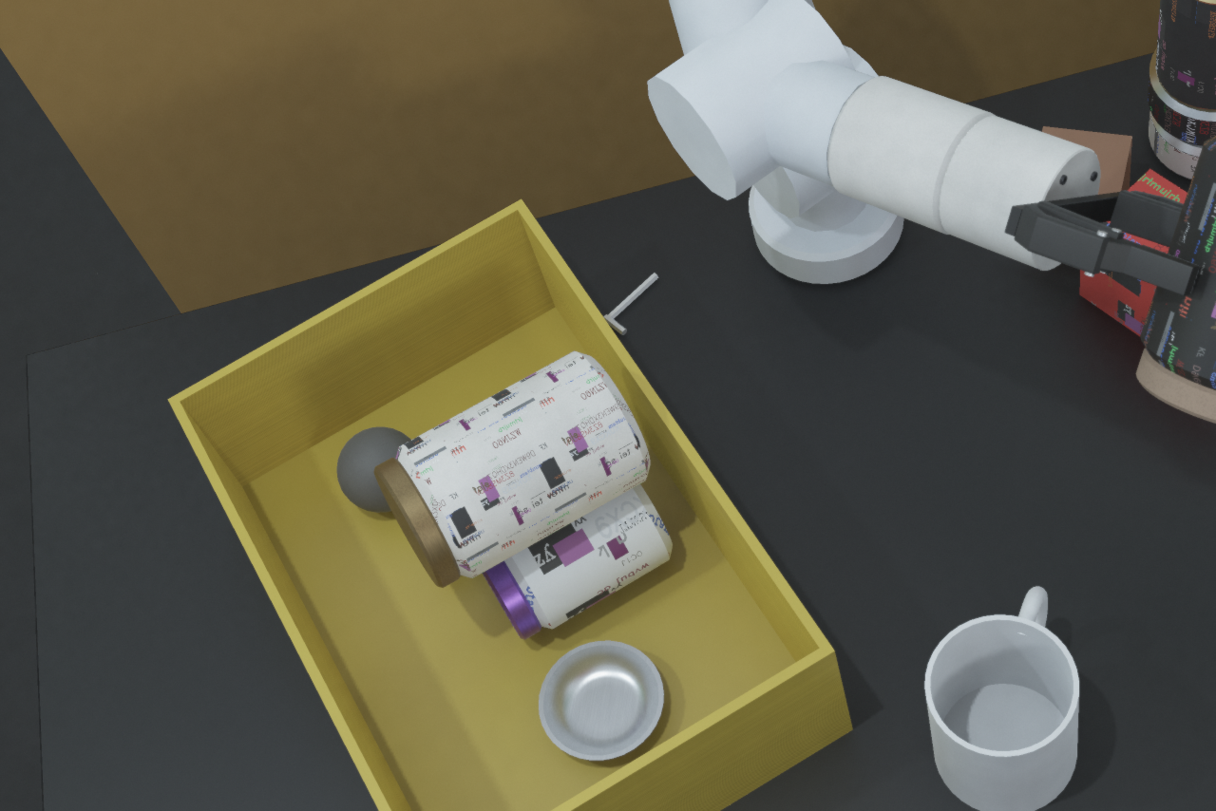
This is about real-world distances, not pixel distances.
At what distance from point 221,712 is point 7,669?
1128 mm

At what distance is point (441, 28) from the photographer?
170.9 centimetres

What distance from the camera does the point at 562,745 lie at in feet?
4.001

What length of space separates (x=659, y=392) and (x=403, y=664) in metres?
0.250

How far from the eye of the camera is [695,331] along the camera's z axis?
1.375m

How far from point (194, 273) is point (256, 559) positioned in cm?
77.2

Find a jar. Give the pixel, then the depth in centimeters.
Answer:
(580,563), 122.9 centimeters

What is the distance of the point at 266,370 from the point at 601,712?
1.010 feet

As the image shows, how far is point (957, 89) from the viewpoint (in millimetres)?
1906

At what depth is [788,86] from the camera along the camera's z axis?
1.047 metres

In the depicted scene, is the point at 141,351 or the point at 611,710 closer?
the point at 611,710

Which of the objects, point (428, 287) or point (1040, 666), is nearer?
point (1040, 666)

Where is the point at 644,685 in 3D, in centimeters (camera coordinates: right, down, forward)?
(2.3, 17.2, 124.1)

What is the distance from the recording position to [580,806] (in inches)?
43.13

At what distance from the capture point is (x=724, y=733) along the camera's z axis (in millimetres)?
1119

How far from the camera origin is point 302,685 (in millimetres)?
1297

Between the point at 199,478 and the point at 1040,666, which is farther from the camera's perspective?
the point at 199,478

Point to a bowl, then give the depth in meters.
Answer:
(600, 700), 1.245 meters

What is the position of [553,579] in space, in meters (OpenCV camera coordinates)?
(-0.033, 0.106, 1.227)
